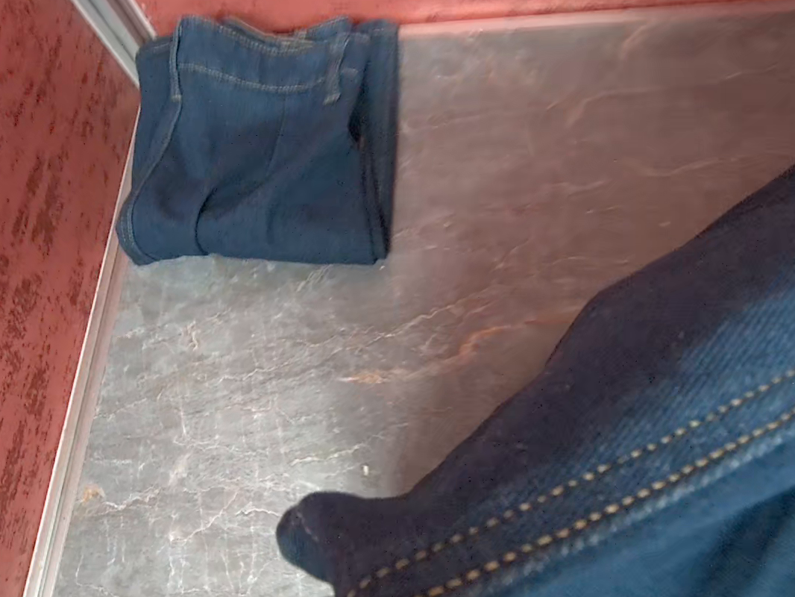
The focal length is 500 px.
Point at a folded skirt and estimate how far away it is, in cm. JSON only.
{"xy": [264, 150], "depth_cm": 41.7}
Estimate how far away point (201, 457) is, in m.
0.396
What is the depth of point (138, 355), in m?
0.430
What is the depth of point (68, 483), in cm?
41.4
